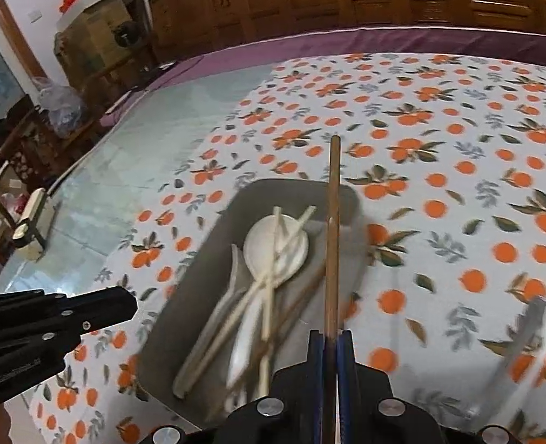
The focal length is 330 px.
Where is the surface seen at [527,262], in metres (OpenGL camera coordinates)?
(0.203, -0.028, -0.208)

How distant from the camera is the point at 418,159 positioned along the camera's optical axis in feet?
1.087

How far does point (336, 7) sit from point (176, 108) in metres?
0.815

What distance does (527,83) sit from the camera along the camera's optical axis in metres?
0.365

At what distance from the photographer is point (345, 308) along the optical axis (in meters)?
0.249

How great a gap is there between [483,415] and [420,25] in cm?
120.7

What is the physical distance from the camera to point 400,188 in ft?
1.024

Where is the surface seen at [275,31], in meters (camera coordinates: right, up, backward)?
(-0.022, 0.853, -1.318)

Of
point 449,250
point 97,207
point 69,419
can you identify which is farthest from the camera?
point 97,207

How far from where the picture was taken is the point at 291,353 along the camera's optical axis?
240 millimetres

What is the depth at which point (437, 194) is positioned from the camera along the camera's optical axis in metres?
0.290

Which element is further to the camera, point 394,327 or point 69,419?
point 69,419

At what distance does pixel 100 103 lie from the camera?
161.5cm

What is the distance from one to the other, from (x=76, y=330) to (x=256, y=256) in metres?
0.170

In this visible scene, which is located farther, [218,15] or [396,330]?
[218,15]

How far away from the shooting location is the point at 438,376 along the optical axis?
7.32 inches

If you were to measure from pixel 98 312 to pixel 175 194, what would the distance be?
12.06 inches

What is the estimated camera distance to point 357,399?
0.252 ft

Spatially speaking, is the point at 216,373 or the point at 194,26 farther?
the point at 194,26

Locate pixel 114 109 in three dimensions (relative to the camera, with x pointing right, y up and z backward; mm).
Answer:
(-816, 577, -1483)

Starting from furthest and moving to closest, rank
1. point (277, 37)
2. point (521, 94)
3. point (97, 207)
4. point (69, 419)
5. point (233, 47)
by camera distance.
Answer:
1. point (233, 47)
2. point (277, 37)
3. point (97, 207)
4. point (521, 94)
5. point (69, 419)

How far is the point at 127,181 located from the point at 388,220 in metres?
0.489

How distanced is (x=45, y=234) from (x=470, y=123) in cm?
80.1
